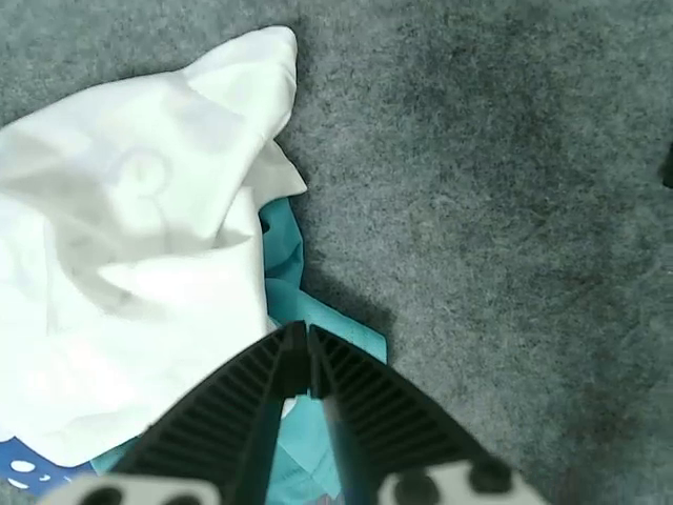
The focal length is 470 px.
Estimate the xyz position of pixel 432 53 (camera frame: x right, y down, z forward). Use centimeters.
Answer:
(5.0, -10.3, 24.5)

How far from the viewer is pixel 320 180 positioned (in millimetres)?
258

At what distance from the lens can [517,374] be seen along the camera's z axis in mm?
255

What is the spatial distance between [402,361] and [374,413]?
17.5 cm

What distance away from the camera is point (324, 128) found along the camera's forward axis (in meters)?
0.255

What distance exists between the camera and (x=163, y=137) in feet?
0.753

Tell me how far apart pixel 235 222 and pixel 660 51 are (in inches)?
8.75

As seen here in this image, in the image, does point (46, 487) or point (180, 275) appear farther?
point (46, 487)

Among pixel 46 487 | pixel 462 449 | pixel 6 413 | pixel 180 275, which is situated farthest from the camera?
pixel 46 487

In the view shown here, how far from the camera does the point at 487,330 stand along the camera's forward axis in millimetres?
255

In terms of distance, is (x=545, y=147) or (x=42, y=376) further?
(x=545, y=147)

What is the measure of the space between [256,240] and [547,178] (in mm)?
152

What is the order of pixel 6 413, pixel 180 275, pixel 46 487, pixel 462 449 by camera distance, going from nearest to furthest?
1. pixel 462 449
2. pixel 180 275
3. pixel 6 413
4. pixel 46 487

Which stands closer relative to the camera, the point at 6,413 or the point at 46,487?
the point at 6,413

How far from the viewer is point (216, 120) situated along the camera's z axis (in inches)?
8.89

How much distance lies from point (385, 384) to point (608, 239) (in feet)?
0.641

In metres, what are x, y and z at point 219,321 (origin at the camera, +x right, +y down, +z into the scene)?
(-0.049, 0.029, 0.201)

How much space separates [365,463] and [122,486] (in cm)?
3.8

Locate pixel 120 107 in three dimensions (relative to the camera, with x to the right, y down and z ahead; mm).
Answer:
(-107, -72, 237)

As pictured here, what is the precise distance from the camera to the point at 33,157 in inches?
9.01

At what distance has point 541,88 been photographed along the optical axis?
24.0 centimetres

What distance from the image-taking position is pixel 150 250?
20.9cm

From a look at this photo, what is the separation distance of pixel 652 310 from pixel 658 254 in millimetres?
29
